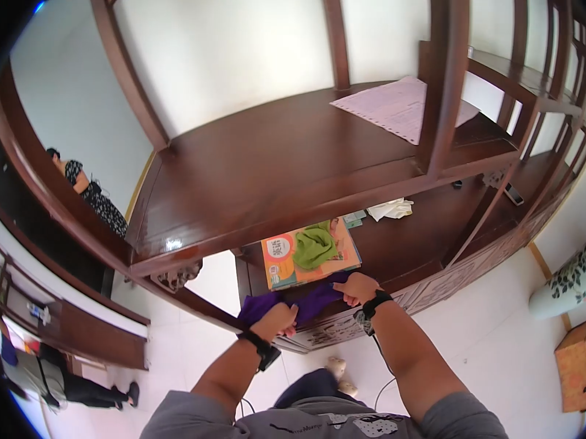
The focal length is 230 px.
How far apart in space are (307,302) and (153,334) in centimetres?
175.9

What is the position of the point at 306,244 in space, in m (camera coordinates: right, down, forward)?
(0.039, 0.071, 0.634)

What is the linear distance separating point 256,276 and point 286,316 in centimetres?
19.3

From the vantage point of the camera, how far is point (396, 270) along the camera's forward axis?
703 millimetres

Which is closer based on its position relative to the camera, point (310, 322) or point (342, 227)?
point (310, 322)

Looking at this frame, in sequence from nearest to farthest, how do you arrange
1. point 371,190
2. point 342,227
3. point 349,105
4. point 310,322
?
point 371,190
point 349,105
point 310,322
point 342,227

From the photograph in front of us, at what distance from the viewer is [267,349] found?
16.56 inches

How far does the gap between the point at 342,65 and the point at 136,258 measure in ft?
1.445

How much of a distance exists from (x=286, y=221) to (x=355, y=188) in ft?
0.250

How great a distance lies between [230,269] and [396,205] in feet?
1.855

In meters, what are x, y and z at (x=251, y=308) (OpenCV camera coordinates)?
(-0.113, 0.234, 0.558)

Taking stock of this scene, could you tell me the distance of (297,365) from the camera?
120.8cm

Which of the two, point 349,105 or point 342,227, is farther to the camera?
point 342,227

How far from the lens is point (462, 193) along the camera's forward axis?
0.682 meters

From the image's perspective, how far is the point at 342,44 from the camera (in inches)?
12.09

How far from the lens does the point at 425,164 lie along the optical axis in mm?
199

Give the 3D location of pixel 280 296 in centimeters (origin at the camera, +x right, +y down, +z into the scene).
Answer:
(-3.6, 21.0, 58.7)

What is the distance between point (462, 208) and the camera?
685 mm

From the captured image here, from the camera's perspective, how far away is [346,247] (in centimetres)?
62.0

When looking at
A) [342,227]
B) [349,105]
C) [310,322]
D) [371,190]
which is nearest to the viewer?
[371,190]

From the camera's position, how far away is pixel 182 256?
221 mm

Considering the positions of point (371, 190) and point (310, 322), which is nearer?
point (371, 190)

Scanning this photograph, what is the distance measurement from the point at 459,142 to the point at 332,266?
0.451 meters
